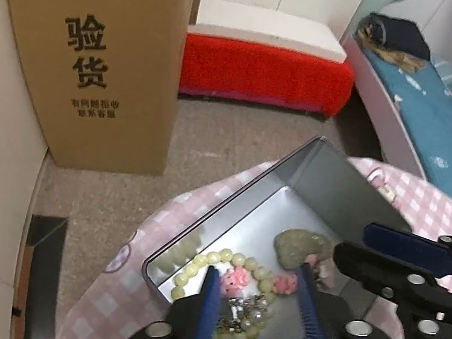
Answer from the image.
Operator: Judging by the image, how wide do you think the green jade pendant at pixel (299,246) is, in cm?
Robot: 3 centimeters
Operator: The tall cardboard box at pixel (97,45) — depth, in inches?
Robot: 21 inches
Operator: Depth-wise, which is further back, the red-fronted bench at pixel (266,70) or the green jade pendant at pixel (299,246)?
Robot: The red-fronted bench
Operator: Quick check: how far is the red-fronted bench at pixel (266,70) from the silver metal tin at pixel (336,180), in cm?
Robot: 101 centimeters
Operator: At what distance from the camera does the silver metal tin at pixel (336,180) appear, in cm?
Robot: 20 centimeters
